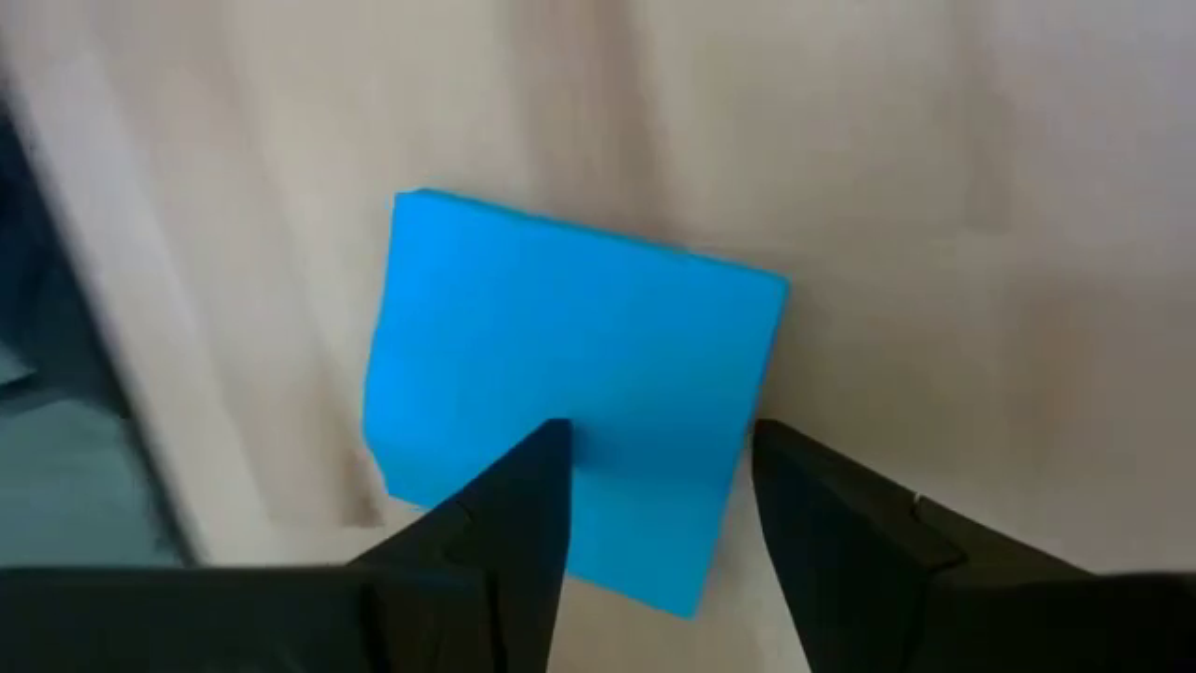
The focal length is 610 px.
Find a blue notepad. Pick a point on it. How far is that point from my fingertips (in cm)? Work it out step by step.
Where the fingertips would meet: at (658, 441), depth ≈ 10.9 cm
Blue notepad: at (559, 404), depth ≈ 11.3 cm
Forward = object depth - fingertip depth = 11.3 - 10.9 = 0.4 cm
Right of the fingertips ≈ -1.8 cm
Down from the fingertips ≈ -0.6 cm
Distance = sqrt(forward^2 + right^2 + down^2) = sqrt(0.4^2 + (-1.8)^2 + (-0.6)^2) = 1.9 cm
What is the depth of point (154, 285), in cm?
17.3
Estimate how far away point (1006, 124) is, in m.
0.08
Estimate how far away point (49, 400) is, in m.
0.22
